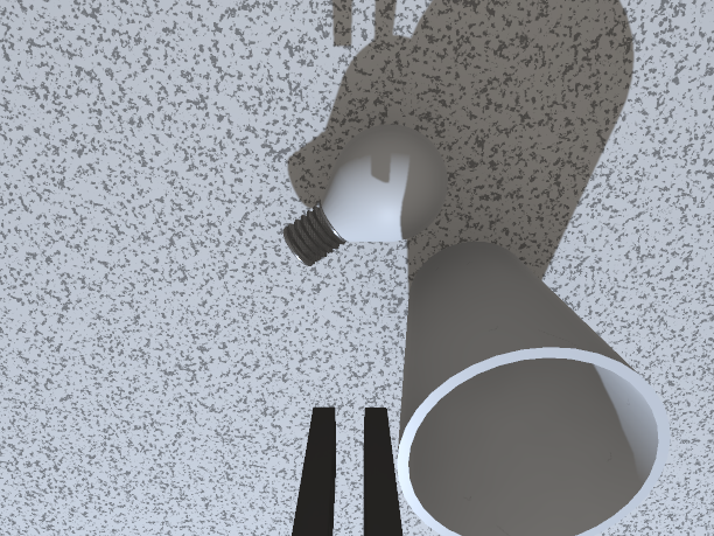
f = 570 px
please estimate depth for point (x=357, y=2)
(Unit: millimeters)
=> 185 mm, roughly.
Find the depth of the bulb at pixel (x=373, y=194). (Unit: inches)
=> I'd estimate 6.8 in.
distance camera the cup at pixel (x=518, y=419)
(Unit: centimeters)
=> That's 20.1 cm.
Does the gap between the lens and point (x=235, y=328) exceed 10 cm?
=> yes
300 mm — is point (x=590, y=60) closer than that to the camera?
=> yes
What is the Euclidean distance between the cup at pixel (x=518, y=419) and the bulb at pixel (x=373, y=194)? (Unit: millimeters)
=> My estimate is 96 mm.
